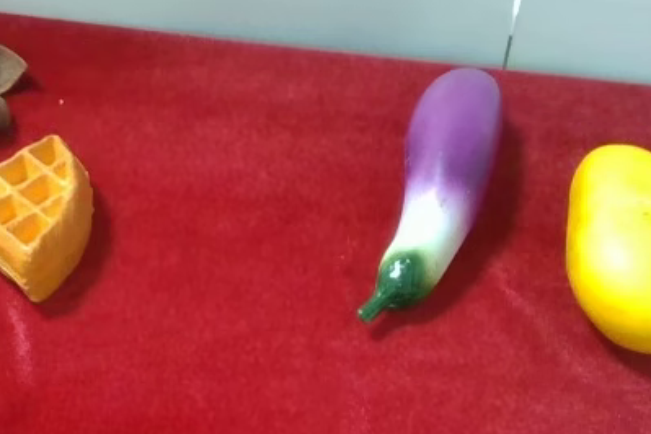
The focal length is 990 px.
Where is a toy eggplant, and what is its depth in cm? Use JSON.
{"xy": [441, 181], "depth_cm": 51.8}
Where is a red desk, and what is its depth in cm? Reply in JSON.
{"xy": [232, 322], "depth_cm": 51.0}
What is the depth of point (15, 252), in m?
0.50
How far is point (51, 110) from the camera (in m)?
0.64
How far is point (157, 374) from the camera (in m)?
0.49
